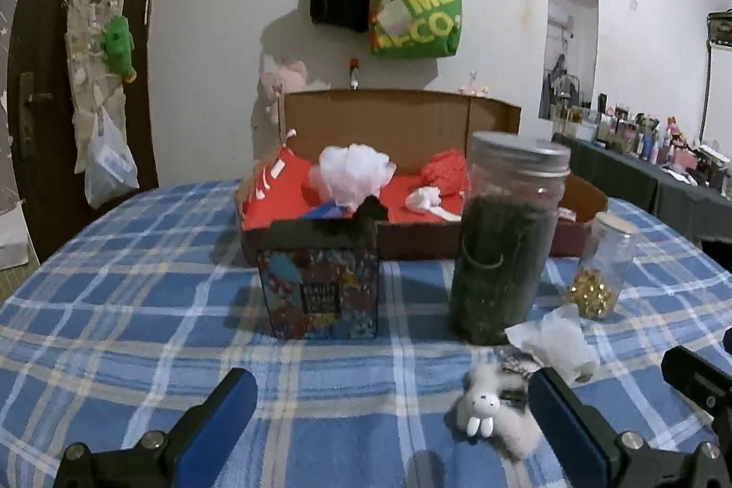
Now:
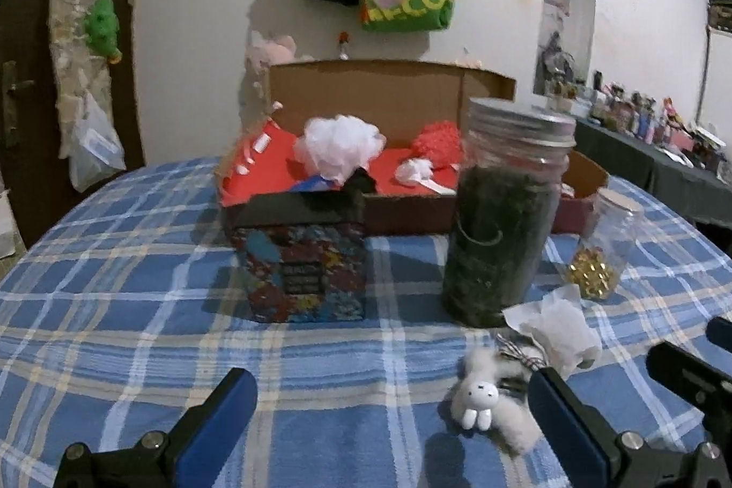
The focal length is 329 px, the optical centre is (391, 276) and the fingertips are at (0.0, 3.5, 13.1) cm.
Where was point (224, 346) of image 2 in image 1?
[245, 359]
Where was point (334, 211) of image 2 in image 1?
[348, 237]
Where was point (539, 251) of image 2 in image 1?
[538, 274]
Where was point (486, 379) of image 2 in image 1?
[489, 390]
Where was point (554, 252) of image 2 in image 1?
[556, 274]
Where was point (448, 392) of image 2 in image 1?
[453, 403]
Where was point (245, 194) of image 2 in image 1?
[264, 219]
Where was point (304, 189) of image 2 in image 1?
[319, 215]
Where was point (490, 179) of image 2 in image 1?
[492, 208]
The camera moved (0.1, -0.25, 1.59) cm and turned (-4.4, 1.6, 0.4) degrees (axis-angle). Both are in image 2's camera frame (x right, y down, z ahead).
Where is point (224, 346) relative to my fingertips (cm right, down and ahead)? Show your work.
In image 1: (245, 359)
Lens distortion: too large to triangulate
Depth by eye: about 16.7 cm
Right of the camera: about -9.5 cm
Down from the camera: about 4.0 cm
Offset = (right, down, depth) - fingertips = (-9.5, 4.0, 16.7) - (0.0, 3.5, 13.1) = (-9.5, 0.5, 3.6) cm
Between the fingers? no
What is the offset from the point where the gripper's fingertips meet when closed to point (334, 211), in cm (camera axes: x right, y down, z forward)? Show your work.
In image 1: (348, 237)
Lens distortion: small
Without the rotation = (348, 237) rotated by (4.4, -1.6, -0.4) degrees = (338, 211)
Disparity in x = 338 - 334 = 4 px, too small to triangulate
Depth by eye: about 16.4 cm
Right of the camera = (x - centre x) * depth / focal length = (334 - 391) * 16.4 / 329 = -2.8 cm
Down from the camera = (y - centre y) * depth / focal length = (211 - 276) * 16.4 / 329 = -3.2 cm
Offset = (right, down, depth) - fingertips = (-2.8, -3.2, 16.4) - (0.0, 3.5, 13.1) = (-2.8, -6.7, 3.3) cm
Between the fingers? no
